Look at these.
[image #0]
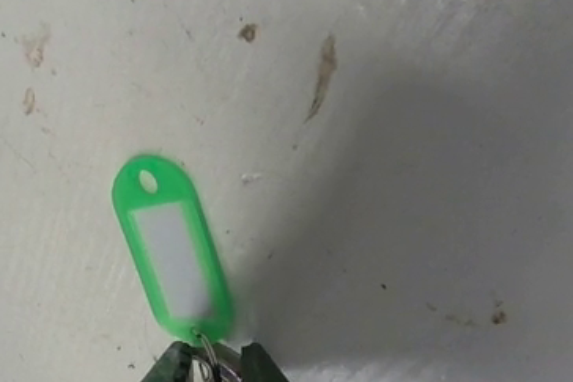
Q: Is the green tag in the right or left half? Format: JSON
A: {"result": "left"}
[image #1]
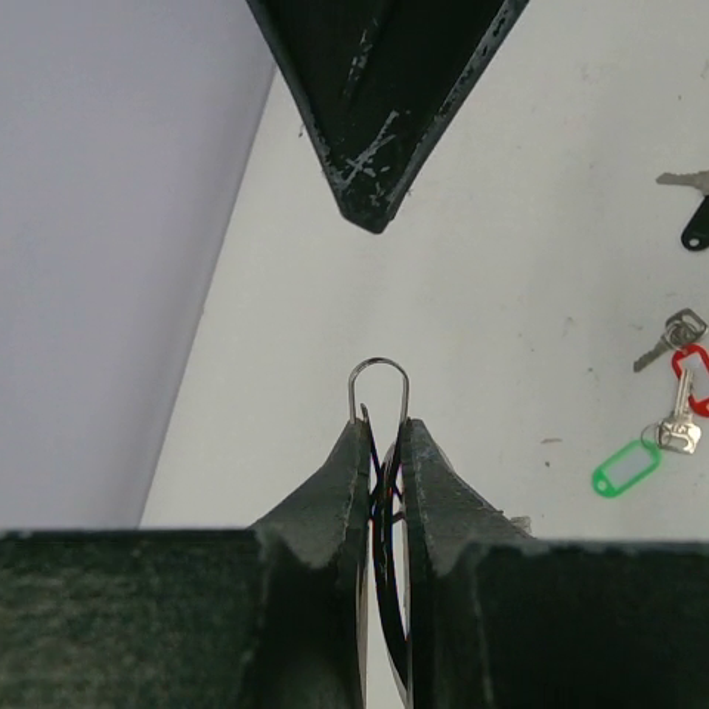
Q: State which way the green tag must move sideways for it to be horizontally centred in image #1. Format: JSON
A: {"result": "left"}
